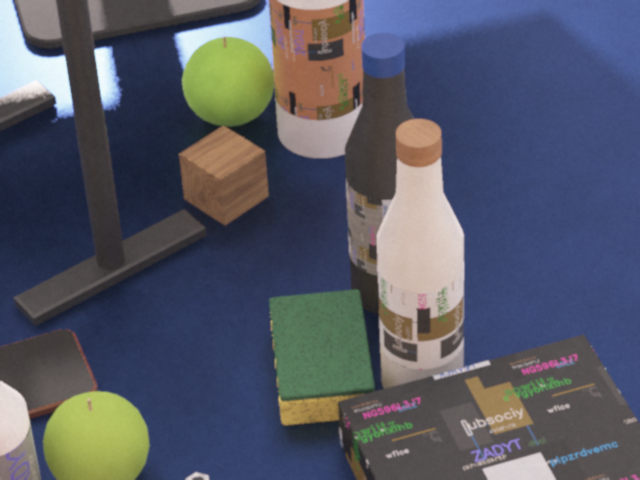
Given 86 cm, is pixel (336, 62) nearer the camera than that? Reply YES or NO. NO.
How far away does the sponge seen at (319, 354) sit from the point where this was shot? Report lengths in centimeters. Roughly 151 cm.
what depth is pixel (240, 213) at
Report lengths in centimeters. Roughly 167 cm.
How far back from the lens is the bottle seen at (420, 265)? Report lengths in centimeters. Roughly 141 cm.
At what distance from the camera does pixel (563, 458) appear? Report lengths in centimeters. Roughly 140 cm.
